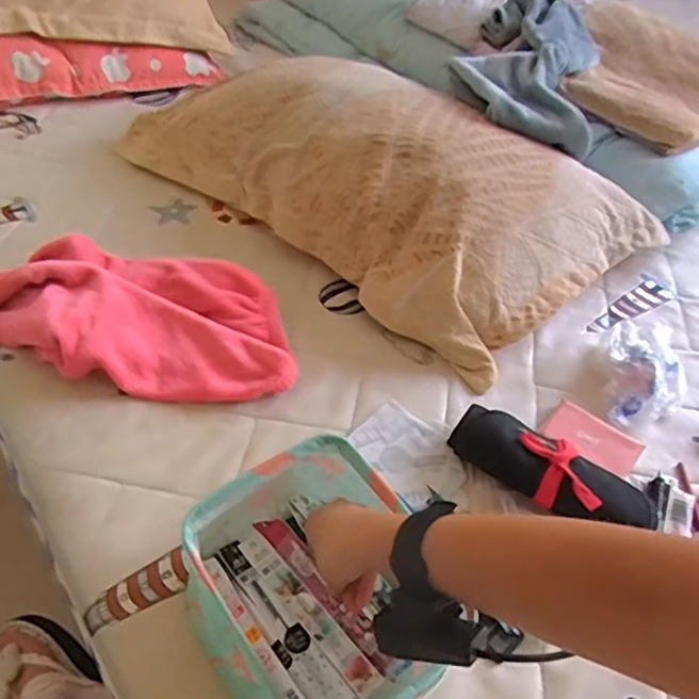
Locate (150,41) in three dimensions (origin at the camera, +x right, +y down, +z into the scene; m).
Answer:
(-0.355, -0.551, 1.128)

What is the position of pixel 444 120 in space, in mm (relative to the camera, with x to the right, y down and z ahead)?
(129, -310, 855)

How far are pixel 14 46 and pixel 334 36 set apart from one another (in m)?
0.588

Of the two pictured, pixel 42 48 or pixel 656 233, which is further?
pixel 42 48

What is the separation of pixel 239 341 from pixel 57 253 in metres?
0.252

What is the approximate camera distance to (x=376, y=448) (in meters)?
0.685

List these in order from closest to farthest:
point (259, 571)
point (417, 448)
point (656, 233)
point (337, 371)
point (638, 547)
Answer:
point (638, 547) < point (259, 571) < point (417, 448) < point (337, 371) < point (656, 233)

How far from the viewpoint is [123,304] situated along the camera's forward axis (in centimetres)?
73.8

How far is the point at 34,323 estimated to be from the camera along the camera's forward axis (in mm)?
698

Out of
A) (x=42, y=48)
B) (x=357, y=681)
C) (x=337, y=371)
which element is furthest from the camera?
(x=42, y=48)

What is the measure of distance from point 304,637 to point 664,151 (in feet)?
2.772

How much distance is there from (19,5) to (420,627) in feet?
3.686

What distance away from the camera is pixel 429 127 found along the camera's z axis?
2.736ft

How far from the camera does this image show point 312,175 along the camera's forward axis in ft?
2.766

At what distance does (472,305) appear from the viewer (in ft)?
2.457

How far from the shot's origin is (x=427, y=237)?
76.0 centimetres

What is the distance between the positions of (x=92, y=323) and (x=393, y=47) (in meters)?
0.805

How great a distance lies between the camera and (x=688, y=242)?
0.976 m

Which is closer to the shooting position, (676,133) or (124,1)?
(676,133)

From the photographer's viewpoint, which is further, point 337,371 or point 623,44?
point 623,44

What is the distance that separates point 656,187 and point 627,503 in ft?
1.848

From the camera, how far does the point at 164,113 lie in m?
0.995

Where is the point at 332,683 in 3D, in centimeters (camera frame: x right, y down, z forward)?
(-1.3, 27.1, 51.1)
